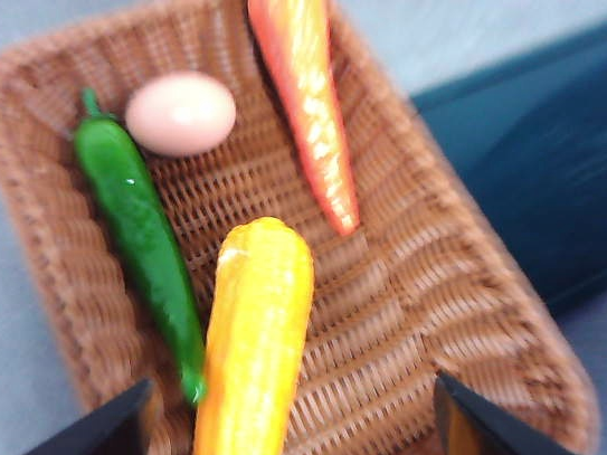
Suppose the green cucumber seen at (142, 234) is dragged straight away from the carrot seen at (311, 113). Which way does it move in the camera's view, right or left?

left

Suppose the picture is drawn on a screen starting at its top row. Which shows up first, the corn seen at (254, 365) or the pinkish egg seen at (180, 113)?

the pinkish egg

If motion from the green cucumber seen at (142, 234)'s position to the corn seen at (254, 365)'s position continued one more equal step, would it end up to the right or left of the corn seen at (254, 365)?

right

